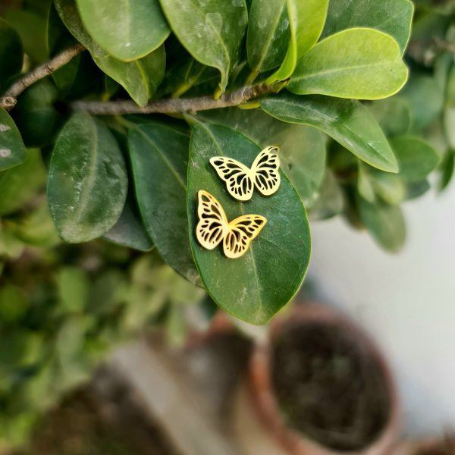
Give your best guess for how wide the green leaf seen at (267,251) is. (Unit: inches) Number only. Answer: 1.3
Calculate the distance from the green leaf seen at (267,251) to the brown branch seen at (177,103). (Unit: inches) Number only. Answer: 2.3
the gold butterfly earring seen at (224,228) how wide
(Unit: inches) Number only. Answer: 0.7
